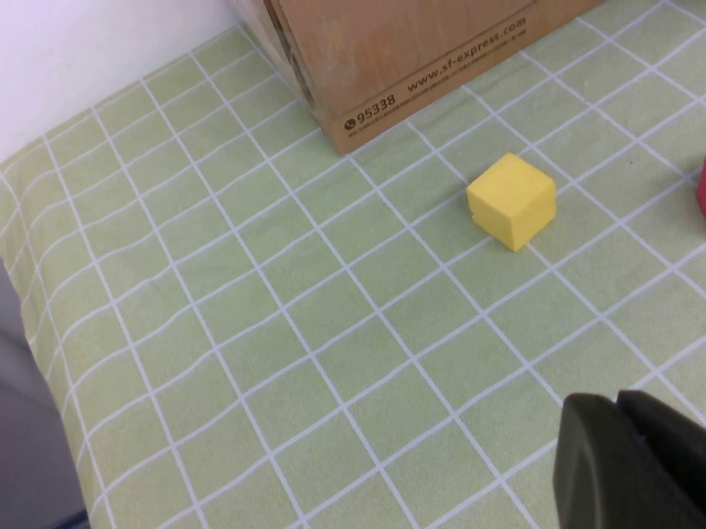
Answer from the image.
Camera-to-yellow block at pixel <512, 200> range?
The depth is 15.0 in.
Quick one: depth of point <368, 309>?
About 16.1 in.
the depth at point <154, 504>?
I'd say 14.8 in.
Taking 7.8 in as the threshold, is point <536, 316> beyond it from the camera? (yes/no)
yes
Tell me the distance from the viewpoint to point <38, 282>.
That's 19.8 in.
